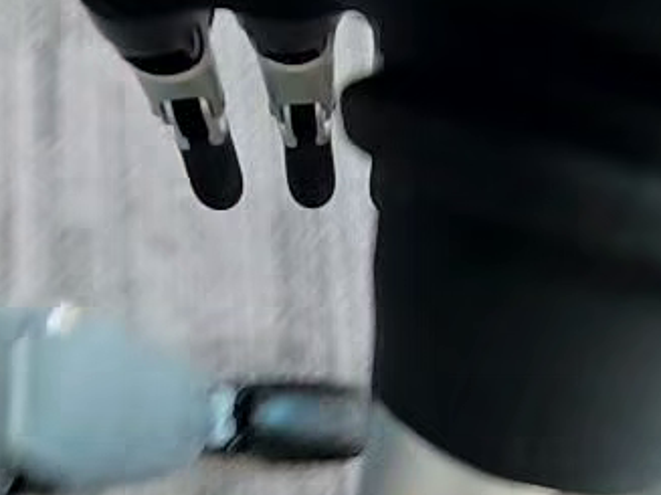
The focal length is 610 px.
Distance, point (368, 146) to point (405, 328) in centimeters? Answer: ~2.0 cm
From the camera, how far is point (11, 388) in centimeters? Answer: ~19.6 cm
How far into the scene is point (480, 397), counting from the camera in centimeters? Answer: ~6.3 cm
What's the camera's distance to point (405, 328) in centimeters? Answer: ~6.7 cm
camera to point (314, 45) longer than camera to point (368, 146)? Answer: yes
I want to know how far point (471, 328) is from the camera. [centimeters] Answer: ~6.2 cm
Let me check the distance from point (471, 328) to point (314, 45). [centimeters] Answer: ~8.2 cm
